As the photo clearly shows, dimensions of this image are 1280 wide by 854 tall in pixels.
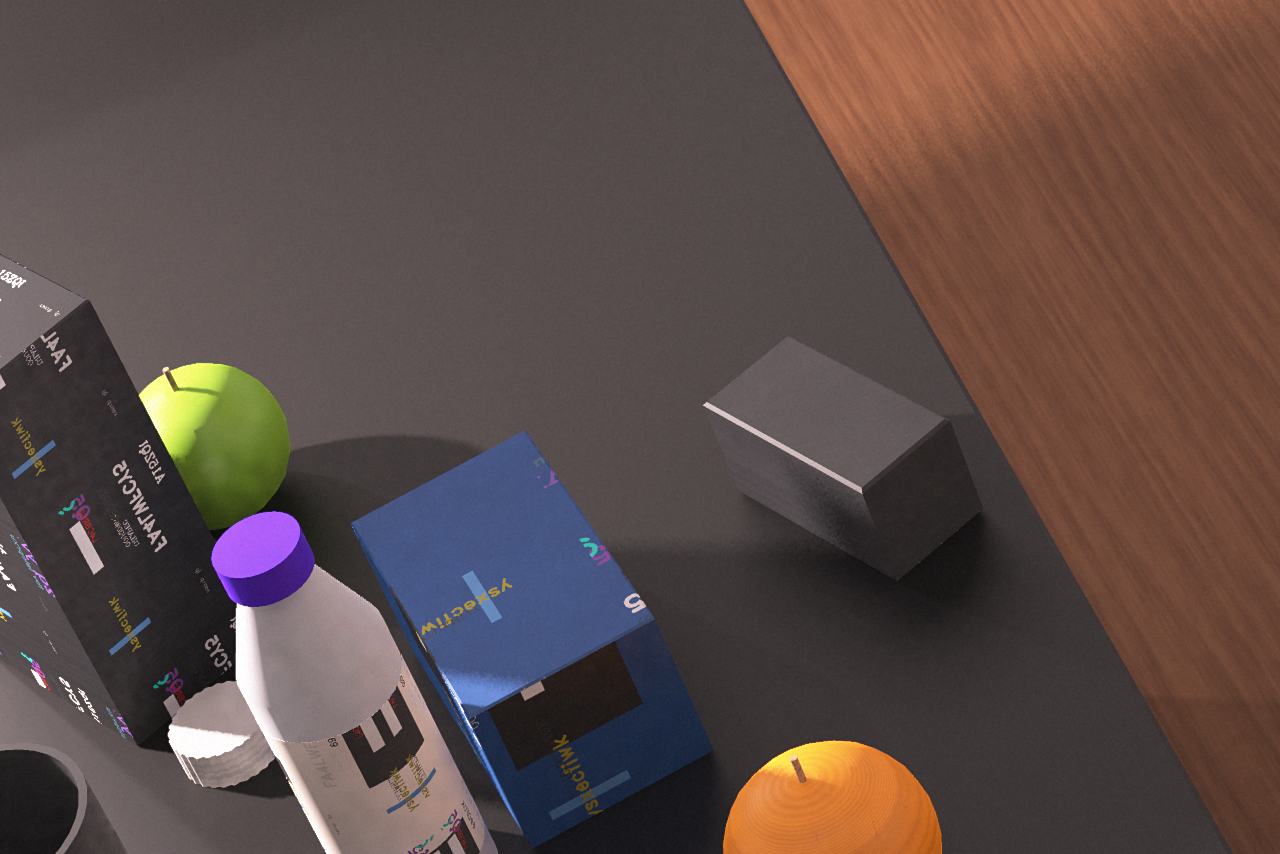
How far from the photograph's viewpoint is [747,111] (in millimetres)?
1858

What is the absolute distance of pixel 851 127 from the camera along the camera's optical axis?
3.02 metres

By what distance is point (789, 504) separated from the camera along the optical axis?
1.65 metres

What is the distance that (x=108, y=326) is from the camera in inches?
74.40

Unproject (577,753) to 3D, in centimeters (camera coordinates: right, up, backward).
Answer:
(-2.1, -10.9, -156.4)

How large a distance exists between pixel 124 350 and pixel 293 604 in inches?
15.99

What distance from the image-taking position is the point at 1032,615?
1586 mm

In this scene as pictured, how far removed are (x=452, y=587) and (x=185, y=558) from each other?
12.7 cm

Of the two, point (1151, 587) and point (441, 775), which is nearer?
point (441, 775)

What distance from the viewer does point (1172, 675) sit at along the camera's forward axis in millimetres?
2551

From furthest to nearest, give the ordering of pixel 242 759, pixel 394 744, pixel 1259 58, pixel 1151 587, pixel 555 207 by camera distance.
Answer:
pixel 1259 58, pixel 1151 587, pixel 555 207, pixel 242 759, pixel 394 744

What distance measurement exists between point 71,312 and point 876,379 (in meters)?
0.30

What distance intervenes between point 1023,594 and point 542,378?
0.25 meters

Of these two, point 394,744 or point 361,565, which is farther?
point 361,565

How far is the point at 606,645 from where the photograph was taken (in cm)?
154.5

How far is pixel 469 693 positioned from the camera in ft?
5.08

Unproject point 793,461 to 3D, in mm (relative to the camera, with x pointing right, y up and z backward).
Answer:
(53, -12, -1624)
